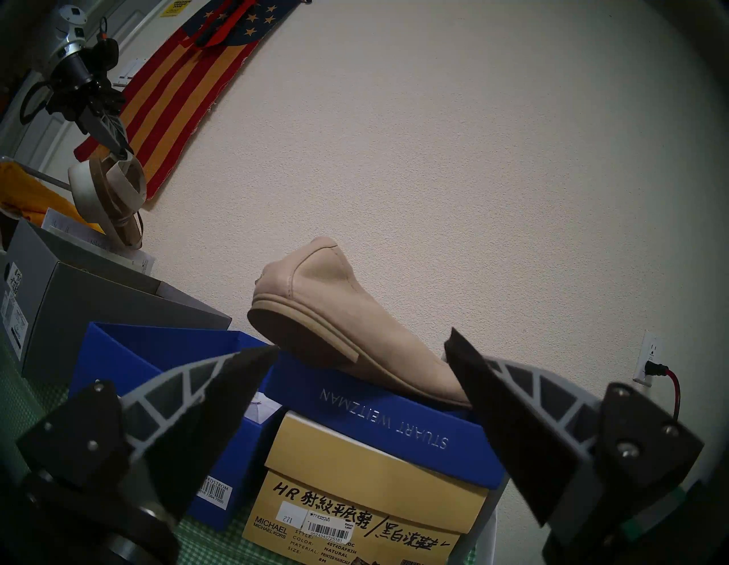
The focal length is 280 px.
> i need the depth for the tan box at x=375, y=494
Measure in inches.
5.8 inches
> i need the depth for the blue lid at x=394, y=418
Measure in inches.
6.1 inches
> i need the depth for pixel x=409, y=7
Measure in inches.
25.1 inches
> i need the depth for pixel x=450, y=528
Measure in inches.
5.5 inches
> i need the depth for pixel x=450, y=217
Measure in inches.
21.1 inches
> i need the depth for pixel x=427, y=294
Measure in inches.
20.3 inches
